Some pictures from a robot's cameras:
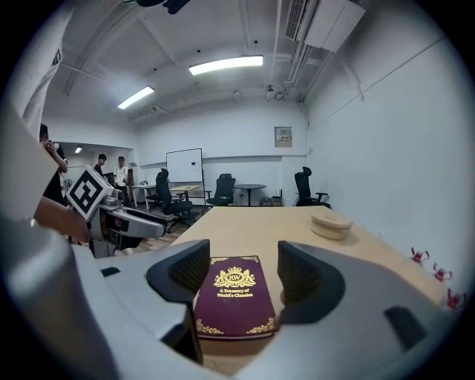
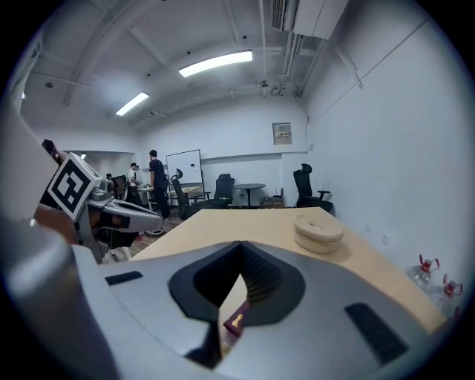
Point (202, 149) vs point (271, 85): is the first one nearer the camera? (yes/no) no
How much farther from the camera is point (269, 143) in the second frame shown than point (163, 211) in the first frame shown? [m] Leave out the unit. 0.82
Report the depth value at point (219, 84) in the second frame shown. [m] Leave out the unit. 2.06
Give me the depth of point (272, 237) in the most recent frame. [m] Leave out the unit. 0.48
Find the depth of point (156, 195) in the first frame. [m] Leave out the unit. 2.89
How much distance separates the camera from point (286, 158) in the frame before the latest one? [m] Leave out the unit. 2.73
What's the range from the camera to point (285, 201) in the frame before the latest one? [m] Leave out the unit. 2.87
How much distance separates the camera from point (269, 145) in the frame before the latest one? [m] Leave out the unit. 2.70
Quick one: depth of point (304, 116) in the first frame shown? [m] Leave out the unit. 2.45
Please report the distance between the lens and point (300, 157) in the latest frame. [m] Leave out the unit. 2.55
